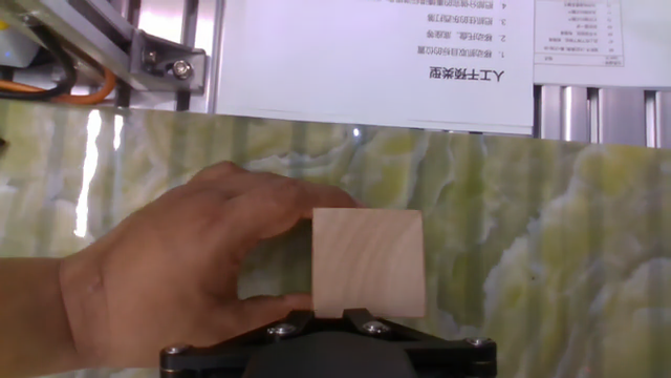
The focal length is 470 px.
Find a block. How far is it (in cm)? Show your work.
Location: (367, 239)
Edge pixels: (312, 263), (424, 263)
Size in pixels = 424 − 312 = 112 px
Actual size ≈ 4.5 cm
Distance = focal length × actual size / size in pixels = 470 × 4.5 / 112 = 18.9 cm
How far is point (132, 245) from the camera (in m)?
0.195
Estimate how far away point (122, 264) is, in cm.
19.3
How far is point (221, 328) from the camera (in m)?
0.195
